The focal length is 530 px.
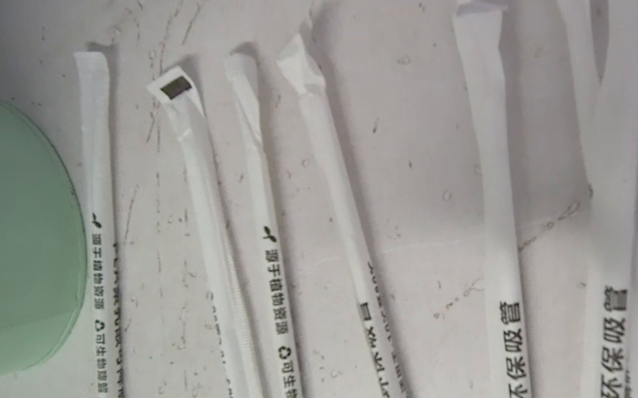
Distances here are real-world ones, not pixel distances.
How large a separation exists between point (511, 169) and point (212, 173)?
102 millimetres

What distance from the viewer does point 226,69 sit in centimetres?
18.7

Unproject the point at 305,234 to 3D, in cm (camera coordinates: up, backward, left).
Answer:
(-1.1, -18.2, 0.3)

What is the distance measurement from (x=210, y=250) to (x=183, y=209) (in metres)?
0.02

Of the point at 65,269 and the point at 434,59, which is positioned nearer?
the point at 434,59

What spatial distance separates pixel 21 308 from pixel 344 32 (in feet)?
0.48

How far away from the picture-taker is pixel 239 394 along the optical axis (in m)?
0.19

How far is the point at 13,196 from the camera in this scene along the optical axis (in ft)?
0.71

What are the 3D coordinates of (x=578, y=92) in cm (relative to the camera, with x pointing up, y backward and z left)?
(2.7, -13.1, -6.8)

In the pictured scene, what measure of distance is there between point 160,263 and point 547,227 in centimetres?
14.1

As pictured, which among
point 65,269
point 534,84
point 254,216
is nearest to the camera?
point 534,84

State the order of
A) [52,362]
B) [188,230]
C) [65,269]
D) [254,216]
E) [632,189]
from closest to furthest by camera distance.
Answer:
[632,189]
[254,216]
[188,230]
[65,269]
[52,362]

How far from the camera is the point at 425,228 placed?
15.9 cm

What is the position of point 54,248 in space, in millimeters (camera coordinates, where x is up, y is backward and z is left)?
(-18, -226, 91)

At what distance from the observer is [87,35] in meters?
0.23

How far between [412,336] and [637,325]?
0.224 feet

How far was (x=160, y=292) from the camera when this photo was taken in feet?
0.71

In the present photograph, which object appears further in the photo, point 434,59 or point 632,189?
point 434,59

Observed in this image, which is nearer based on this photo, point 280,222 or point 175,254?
point 280,222

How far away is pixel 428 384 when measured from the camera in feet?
0.53

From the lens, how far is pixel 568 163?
13.5cm

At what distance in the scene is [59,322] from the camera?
0.23m

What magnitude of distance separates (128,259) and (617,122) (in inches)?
7.05
